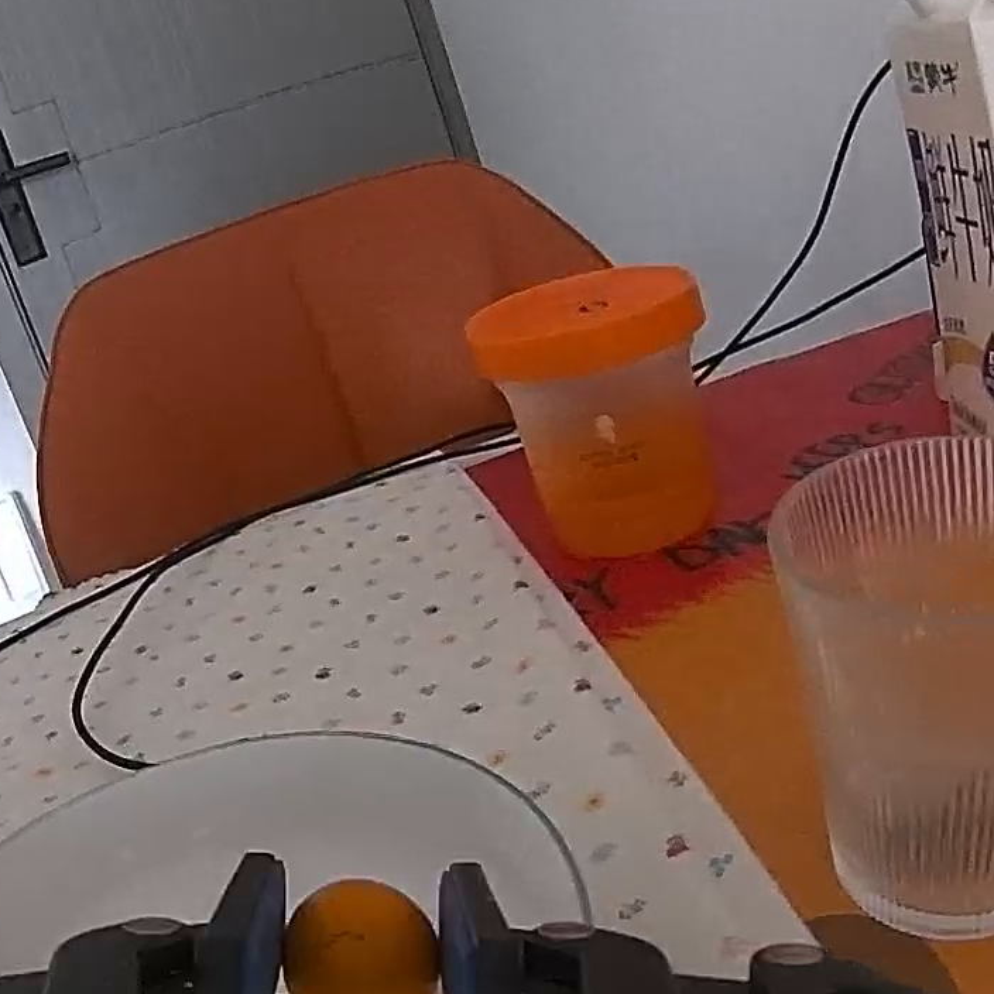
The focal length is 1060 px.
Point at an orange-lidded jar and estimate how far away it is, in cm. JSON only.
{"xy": [588, 357], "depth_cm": 39.4}
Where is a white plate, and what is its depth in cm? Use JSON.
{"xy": [336, 804], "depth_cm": 30.2}
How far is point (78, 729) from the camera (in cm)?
42.5
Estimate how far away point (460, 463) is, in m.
0.599
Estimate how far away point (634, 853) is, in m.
0.275
